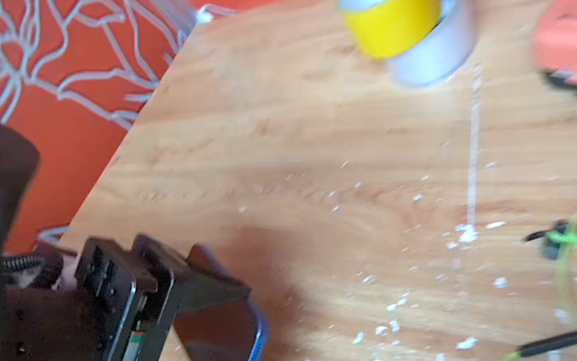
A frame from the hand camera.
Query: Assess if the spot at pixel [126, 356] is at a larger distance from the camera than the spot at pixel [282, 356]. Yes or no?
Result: no
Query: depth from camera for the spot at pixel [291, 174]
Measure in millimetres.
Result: 484
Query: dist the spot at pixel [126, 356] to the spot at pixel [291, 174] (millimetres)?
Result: 262
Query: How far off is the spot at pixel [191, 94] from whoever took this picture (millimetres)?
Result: 744
